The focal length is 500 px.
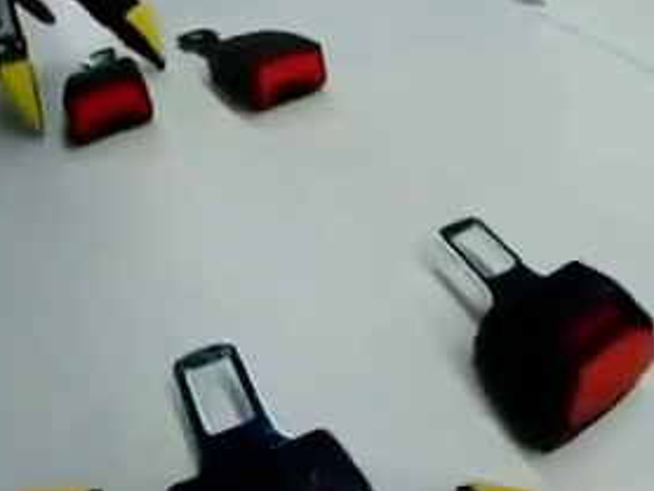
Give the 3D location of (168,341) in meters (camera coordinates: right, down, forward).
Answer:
(-0.054, 0.033, 0.161)

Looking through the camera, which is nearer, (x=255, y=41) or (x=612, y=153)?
(x=612, y=153)

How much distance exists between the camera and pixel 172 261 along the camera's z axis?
0.618 feet

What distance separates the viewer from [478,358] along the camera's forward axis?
154 millimetres

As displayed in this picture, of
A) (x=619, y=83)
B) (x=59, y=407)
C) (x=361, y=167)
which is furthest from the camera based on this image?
(x=619, y=83)

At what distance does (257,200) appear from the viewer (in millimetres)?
213

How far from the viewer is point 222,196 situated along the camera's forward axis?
0.709 feet

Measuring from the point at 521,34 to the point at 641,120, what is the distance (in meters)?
0.138

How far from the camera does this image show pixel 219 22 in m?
0.389

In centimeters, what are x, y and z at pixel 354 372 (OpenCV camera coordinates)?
(0.9, 4.0, 15.3)

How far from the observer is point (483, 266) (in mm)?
183

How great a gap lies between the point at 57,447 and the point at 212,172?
14.3cm

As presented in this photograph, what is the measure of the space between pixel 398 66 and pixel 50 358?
0.264 m

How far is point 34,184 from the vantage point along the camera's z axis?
23.2 cm

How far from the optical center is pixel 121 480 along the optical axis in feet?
0.411

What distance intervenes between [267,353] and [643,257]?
0.165 m

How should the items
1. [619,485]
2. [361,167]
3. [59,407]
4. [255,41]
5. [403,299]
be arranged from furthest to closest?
[255,41] > [361,167] > [403,299] > [59,407] > [619,485]

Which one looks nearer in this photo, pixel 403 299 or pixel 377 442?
pixel 377 442

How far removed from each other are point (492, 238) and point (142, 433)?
0.461ft

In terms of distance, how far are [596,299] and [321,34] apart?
297mm

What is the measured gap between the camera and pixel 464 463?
13.0 centimetres

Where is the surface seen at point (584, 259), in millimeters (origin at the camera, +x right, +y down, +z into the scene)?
(107, 4, 186)

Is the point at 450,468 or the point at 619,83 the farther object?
the point at 619,83
